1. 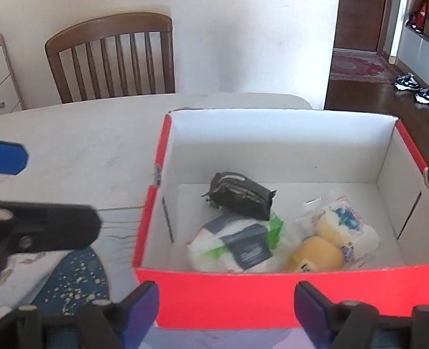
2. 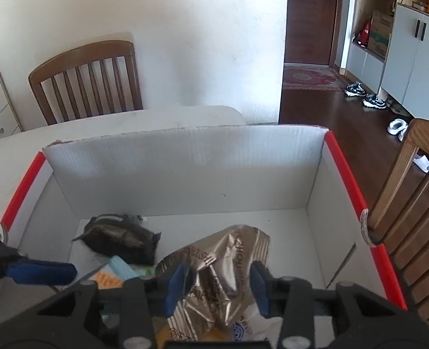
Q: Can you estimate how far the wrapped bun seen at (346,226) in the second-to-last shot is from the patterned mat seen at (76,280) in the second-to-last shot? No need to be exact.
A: 0.29 meters.
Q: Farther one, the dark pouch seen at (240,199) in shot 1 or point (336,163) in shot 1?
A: Point (336,163) in shot 1.
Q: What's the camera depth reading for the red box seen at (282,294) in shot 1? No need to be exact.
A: 0.24 meters.
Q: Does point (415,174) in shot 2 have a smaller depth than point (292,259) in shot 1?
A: No.
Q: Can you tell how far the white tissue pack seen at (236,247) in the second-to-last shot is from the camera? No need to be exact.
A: 0.31 meters.
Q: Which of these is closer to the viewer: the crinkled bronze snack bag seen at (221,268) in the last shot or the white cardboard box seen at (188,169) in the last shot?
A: The crinkled bronze snack bag.
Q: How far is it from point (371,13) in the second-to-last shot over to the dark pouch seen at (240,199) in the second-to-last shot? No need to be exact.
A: 2.97 meters.
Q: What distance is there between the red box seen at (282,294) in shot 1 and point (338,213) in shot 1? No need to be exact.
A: 0.14 meters.
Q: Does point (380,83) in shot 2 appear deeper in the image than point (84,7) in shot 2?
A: Yes.
